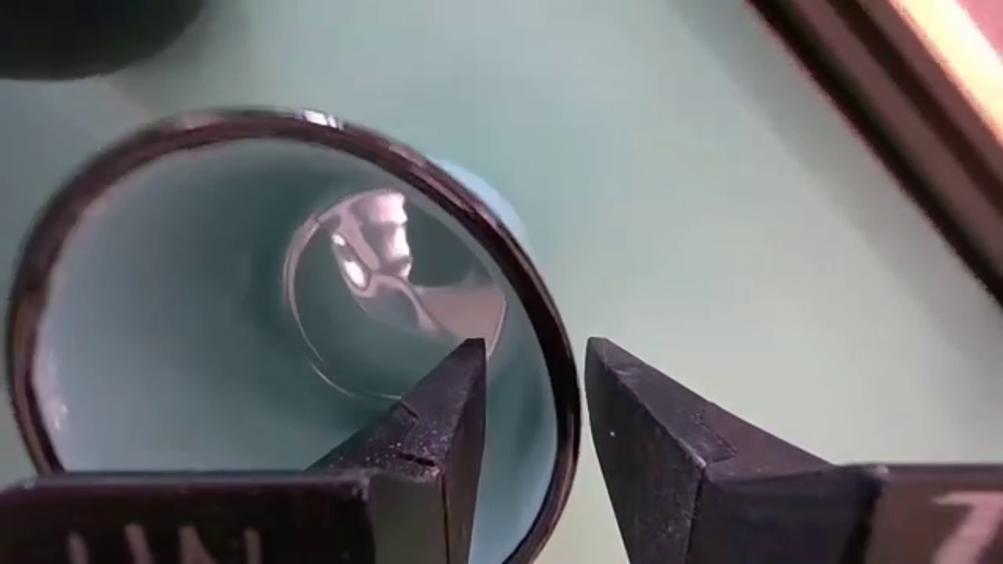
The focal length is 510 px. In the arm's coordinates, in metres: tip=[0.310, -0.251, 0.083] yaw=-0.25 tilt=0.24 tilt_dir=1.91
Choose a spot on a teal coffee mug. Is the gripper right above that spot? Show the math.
Teal coffee mug: at (282, 314)
Spot straight below the gripper: (550, 364)
Offset right in the image ≈ -0.088 m
Offset up in the image ≈ -0.002 m
Image right, in the arm's axes = (cos(yaw), sin(yaw)) = (cos(-0.25), sin(-0.25)) = (0.969, -0.247)
Image up, in the arm's axes = (-sin(yaw), cos(yaw)) = (0.247, 0.969)
Move = offset right · image right + offset up · image up = -0.088 · (0.969, -0.247) + (-0.002) · (0.247, 0.969) = (-0.086, 0.020) m
New position = tip + move = (0.310, -0.251) + (-0.086, 0.020) = (0.224, -0.231) m
Length of the move = √((-0.086)² + 0.020²) = 0.088 m
Lined up (within 0.02 m)? 0.088 ≥ 0.02, so no
